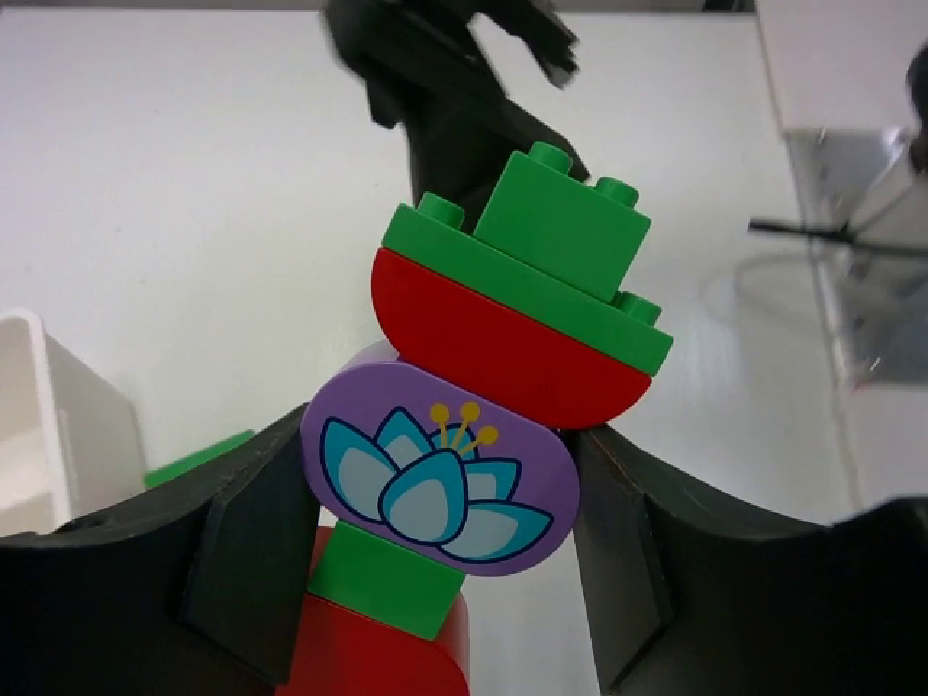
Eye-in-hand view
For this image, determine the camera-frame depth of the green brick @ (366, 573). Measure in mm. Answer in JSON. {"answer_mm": 129}
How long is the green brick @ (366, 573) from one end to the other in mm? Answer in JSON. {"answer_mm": 32}
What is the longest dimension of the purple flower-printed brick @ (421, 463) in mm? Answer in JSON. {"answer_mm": 63}
